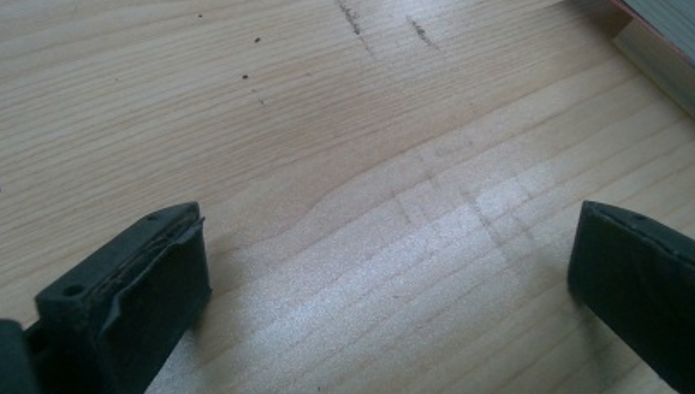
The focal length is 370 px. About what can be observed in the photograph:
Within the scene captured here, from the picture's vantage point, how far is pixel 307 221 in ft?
0.344

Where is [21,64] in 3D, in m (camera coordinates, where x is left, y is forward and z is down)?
(0.118, 0.134, -0.048)

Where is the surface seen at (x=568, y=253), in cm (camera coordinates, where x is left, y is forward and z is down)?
(-5.9, 10.0, 1.5)

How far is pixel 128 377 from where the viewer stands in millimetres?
62

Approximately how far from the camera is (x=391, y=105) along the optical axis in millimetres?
122

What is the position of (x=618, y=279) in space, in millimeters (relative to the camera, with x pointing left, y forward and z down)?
(-53, 73, 16)

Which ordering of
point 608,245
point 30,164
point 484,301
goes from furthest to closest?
point 30,164, point 484,301, point 608,245

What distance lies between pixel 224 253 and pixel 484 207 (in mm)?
73

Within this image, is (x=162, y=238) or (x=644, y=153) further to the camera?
(x=644, y=153)

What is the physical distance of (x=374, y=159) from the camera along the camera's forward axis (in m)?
0.113

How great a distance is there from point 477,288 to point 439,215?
0.071 feet

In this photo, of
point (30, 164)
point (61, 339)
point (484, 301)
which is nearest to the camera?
point (61, 339)

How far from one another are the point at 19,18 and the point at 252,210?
0.427 ft

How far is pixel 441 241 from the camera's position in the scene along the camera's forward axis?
0.102 m

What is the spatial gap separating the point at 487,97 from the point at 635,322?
7.8 centimetres

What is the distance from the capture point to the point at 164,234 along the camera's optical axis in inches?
2.84

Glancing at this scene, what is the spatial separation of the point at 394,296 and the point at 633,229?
0.053 metres

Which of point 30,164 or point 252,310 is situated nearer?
point 252,310

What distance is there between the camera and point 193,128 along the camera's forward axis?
0.391 feet

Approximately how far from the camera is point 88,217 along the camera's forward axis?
0.107 meters

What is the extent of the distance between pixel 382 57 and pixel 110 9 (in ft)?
0.358

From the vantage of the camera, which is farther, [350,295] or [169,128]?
[169,128]

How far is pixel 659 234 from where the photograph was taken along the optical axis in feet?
0.223
